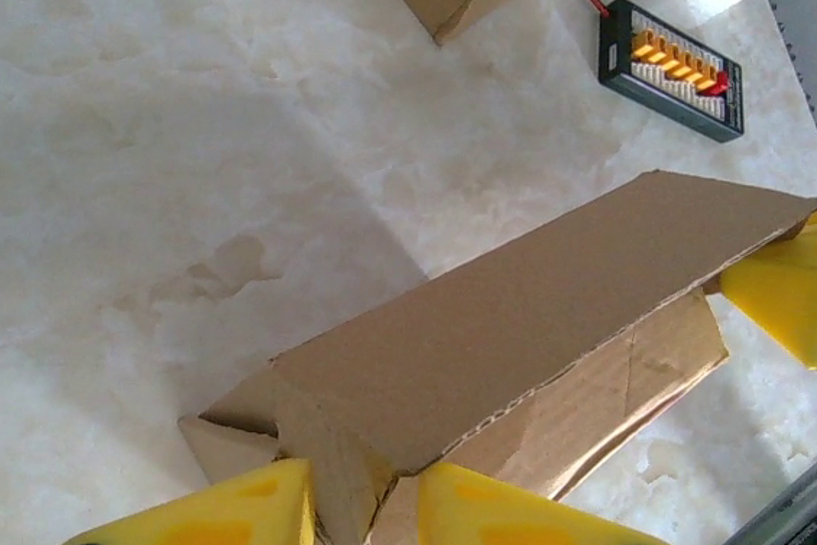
The small charger board at (x=652, y=64): still ahead of the fingertips after they advance 17 centimetres in the direction they face? Yes or no?
Answer: yes
What is the distance that the fingertips are from the box at (x=514, y=367) (centimetres)? Number only.
Answer: 3.7
With respect to the gripper, is the small charger board at (x=652, y=64) located on the left or on the right?
Answer: right
